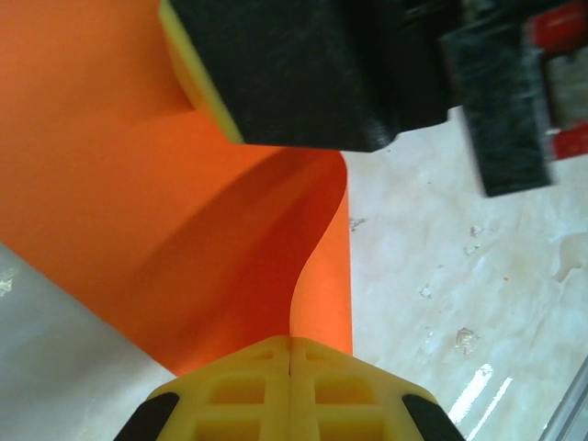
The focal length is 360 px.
(1) Where along the depth axis is the paper at pixel (139, 184), counting from the camera?
Solution: 4.4 inches
(2) Quick one: depth of the spot at pixel (517, 243)?
Solution: 8.1 inches
(3) Give the 3D distance separating the paper at pixel (139, 184) and the spot at pixel (70, 79).
Solution: 1.3 inches
(4) What's the depth to the spot at pixel (396, 339)?
Solution: 6.5 inches
(5) What's the camera's distance to the spot at pixel (70, 79)?
Solution: 4.0 inches
(6) From where the camera stands, is the spot at pixel (516, 211) or the spot at pixel (319, 219) closer?
Solution: the spot at pixel (319, 219)
(7) depth of the spot at pixel (256, 283)
Solution: 5.2 inches
